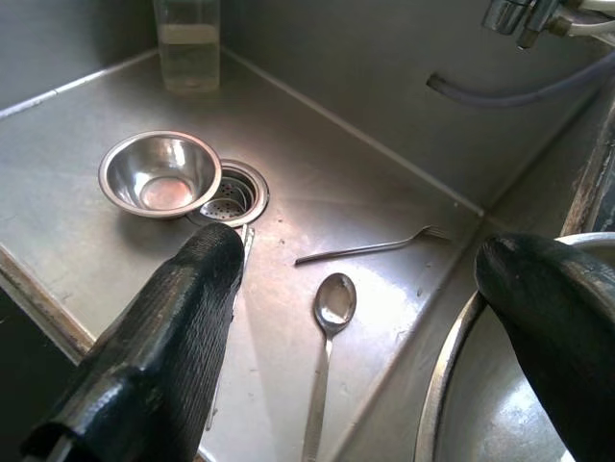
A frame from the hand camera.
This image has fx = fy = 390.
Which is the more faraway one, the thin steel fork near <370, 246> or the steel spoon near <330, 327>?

the thin steel fork

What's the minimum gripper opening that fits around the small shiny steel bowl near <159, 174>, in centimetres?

about 12.1 centimetres

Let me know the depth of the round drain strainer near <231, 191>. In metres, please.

about 0.463 metres

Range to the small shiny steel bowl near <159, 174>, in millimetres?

about 439 millimetres

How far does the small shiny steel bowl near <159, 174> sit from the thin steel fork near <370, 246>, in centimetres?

about 25.3 centimetres

